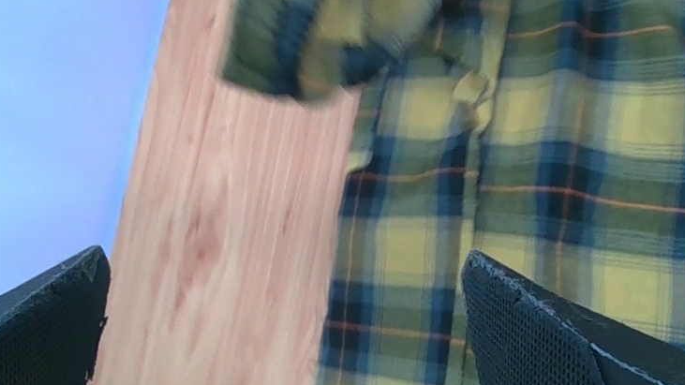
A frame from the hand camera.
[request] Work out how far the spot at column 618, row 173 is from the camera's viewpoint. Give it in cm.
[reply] 47.3
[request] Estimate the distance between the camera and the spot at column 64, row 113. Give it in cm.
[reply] 68.2
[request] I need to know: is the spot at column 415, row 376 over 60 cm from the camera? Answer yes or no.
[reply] no
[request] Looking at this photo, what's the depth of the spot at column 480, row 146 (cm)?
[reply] 53.1
